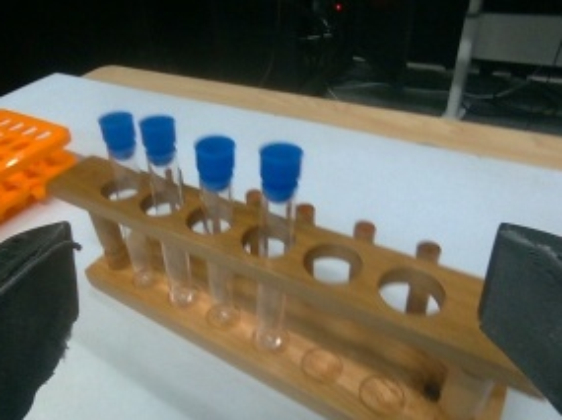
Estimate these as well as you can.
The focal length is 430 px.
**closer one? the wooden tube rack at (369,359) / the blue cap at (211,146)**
The blue cap.

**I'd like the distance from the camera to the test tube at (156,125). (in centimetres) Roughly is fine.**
19 centimetres.

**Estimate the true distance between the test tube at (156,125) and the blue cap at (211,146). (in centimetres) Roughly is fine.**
3 centimetres.

